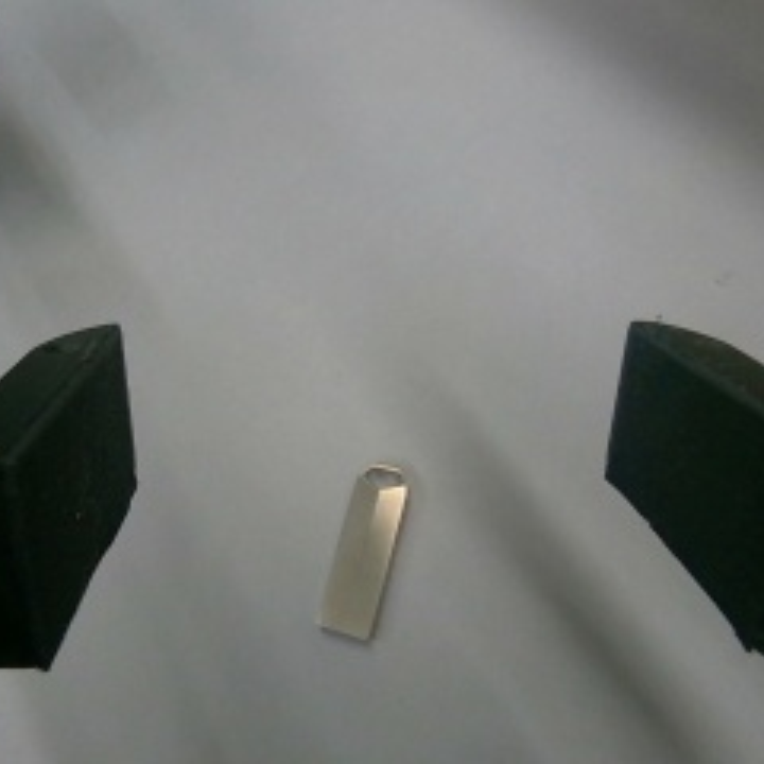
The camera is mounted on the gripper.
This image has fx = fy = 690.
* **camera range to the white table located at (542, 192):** 17.9 centimetres
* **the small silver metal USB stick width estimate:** 1.2 centimetres
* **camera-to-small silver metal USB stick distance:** 15.6 centimetres
